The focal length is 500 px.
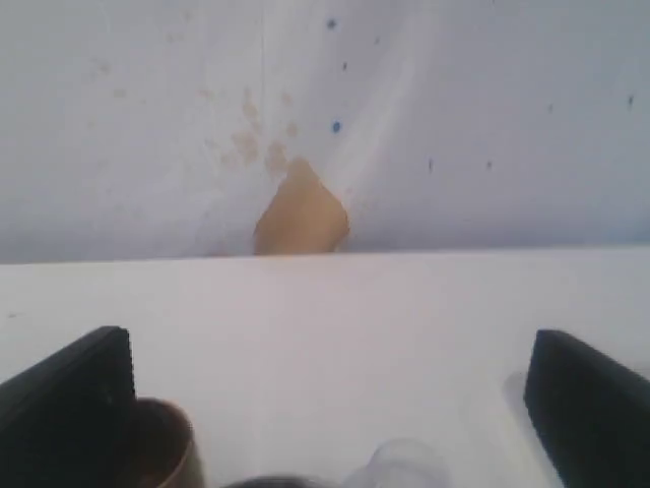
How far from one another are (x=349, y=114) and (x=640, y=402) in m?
0.495

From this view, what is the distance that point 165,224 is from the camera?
59.2 centimetres

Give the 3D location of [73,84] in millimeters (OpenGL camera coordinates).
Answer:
(-256, 140, -515)

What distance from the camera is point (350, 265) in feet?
1.848

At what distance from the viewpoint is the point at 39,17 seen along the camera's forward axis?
19.18 inches

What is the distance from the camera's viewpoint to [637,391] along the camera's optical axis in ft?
0.284

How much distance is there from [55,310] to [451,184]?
1.455 ft

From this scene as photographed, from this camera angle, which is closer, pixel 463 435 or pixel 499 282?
pixel 463 435

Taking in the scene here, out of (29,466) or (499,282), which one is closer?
(29,466)

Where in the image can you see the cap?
(402,468)

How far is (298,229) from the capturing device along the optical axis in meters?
0.609

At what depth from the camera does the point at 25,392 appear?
0.084 metres

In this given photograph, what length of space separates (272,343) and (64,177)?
311 millimetres

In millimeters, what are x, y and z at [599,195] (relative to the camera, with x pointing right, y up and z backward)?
(342, 32, -626)

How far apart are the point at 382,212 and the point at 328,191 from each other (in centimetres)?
7.3

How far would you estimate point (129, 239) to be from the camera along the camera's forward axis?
0.596 m

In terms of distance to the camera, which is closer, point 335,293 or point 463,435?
point 463,435

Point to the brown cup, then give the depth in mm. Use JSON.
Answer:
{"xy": [157, 447], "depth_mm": 265}

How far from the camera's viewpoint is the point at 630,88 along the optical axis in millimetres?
570
